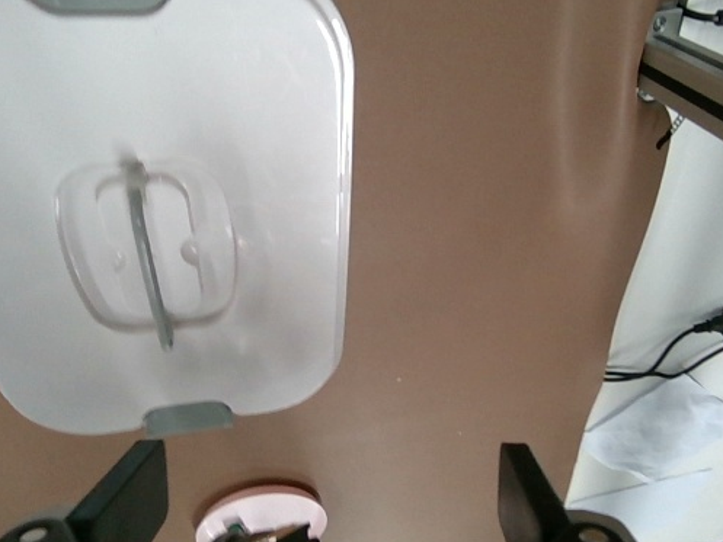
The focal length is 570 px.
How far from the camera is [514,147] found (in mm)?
522

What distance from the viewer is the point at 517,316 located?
66.6 centimetres

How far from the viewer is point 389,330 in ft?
2.095

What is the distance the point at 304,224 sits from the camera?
348mm

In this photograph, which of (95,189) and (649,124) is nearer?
(95,189)

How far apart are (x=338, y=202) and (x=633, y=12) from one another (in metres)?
0.321

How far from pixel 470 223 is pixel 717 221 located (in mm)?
320

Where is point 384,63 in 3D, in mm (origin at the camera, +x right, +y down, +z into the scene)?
(19, -167, 449)

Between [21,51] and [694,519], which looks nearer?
[21,51]

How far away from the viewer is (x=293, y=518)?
2.668 feet

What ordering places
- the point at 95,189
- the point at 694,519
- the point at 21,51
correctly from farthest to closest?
the point at 694,519
the point at 95,189
the point at 21,51

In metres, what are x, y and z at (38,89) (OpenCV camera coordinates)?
(-0.153, -0.086, 0.266)

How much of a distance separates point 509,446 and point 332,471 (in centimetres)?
68.8

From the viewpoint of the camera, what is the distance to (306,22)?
27.2cm

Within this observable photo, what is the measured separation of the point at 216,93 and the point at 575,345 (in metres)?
0.593

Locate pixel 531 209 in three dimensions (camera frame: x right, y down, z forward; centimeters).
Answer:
(17.4, -6.3, 57.3)

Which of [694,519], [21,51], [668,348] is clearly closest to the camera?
[21,51]

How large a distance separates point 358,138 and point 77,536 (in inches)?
16.23

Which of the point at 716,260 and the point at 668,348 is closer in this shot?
the point at 716,260

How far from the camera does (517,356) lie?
0.716 m

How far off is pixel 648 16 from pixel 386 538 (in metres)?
0.834

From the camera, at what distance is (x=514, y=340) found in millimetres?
695

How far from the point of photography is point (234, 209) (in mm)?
332
